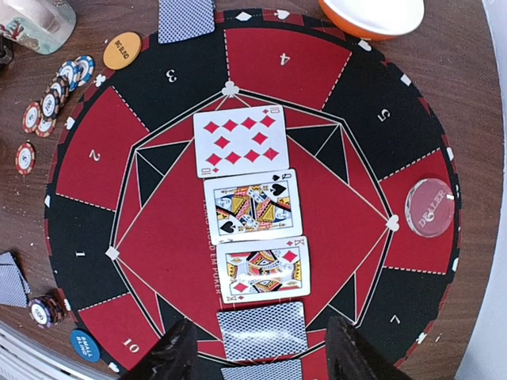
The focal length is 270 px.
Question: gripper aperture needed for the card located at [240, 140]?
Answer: ~0.085 metres

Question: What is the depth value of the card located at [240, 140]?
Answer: ~0.247 metres

